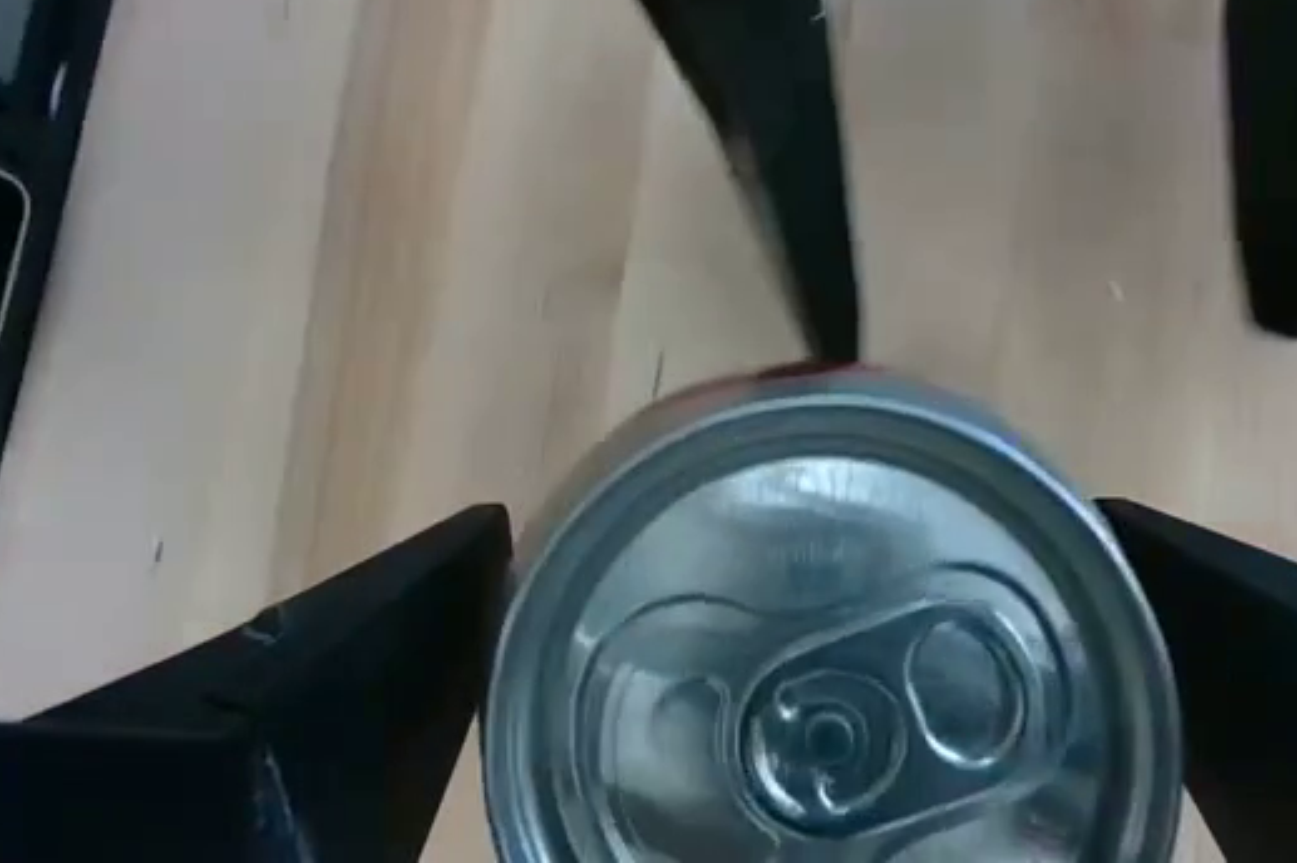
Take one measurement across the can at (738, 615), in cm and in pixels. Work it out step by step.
True span ≈ 6.9 cm
Edges: (506, 617), (1149, 613)
Span in pixels = √((1149 - 506)² + (617 - 613)²) = 643 px
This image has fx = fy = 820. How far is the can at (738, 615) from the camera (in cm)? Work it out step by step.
Depth = focal length · true span / span in pixels = 820 · 6.9 / 643 = 8.8 cm
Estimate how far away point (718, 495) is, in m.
0.09
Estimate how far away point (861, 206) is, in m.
0.20
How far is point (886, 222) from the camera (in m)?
0.19
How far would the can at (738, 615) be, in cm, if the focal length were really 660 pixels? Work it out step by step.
Depth = focal length · true span / span in pixels = 660 · 6.9 / 643 = 7.1 cm
